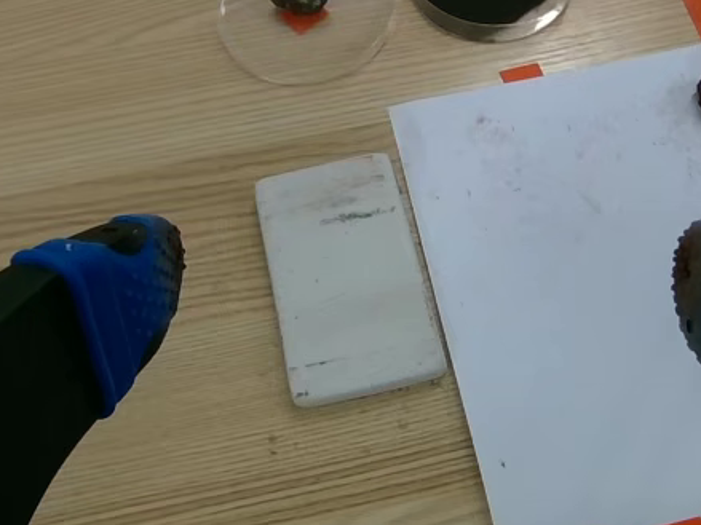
Point [184, 107] or the white sheet located at [626, 257]: which one is farther away from the camera?
It's point [184, 107].
Out of the white tile located at [347, 278] and point [178, 139], which is closer in?
Closer: the white tile located at [347, 278]
By what amount is point [684, 128] deeper than point [481, 508]? Roughly is fine.
Depth difference is 45 millimeters.
Checking: how far is the white sheet located at [626, 257] from the white tile located at [347, 278]? Roughly is fine.
My estimate is 121 millimeters.
How far is point [340, 91] from where the picture was taken? Roughly is fine.
Close to 306 millimeters.
